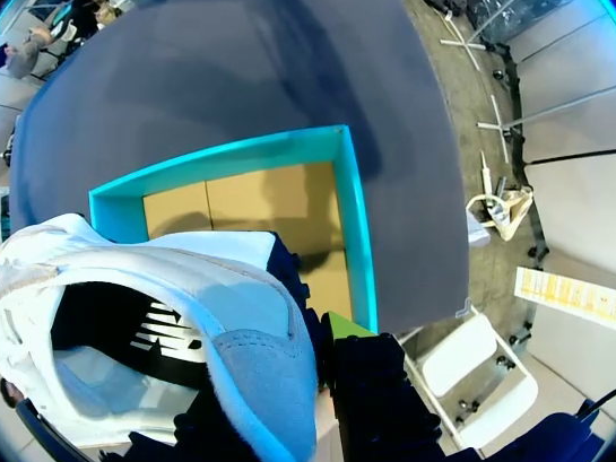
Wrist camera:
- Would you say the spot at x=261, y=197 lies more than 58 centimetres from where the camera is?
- no
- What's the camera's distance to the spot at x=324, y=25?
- 34.0 centimetres
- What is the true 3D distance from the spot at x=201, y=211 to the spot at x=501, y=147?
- 167.0 centimetres
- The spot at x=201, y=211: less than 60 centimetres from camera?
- yes
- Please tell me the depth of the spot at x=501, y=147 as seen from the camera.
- 109.3 centimetres
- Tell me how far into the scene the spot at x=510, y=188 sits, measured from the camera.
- 111.6 centimetres
